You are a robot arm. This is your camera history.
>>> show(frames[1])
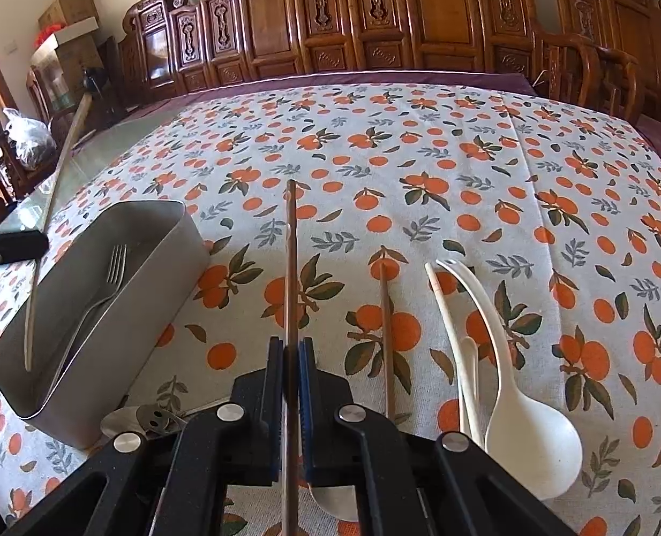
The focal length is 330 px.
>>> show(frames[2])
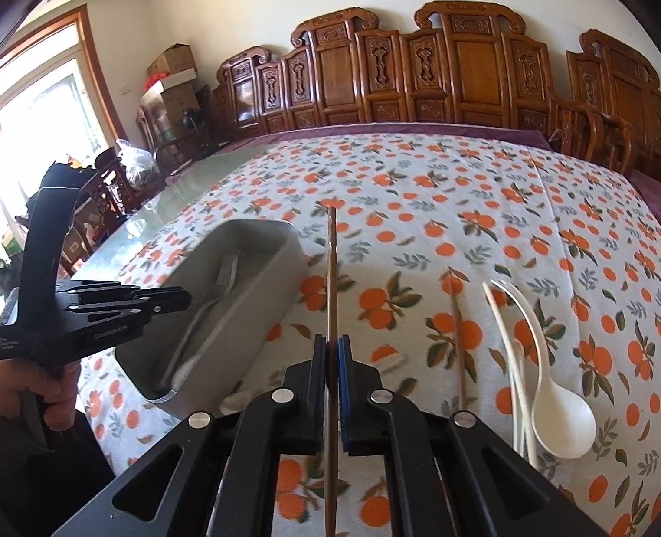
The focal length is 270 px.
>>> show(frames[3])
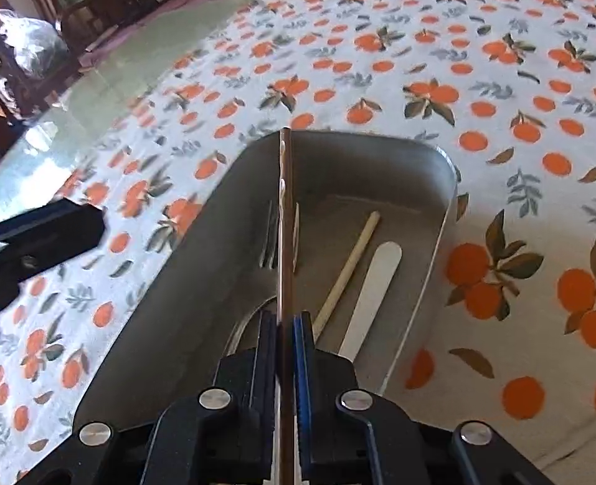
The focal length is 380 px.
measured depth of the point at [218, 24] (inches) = 22
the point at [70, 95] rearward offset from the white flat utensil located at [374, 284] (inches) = 17
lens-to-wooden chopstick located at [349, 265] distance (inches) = 8
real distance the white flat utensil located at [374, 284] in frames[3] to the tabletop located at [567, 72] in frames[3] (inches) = 10
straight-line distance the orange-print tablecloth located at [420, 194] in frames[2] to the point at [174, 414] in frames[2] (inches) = 15
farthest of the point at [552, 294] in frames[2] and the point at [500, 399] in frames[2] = point at [552, 294] in frames[2]
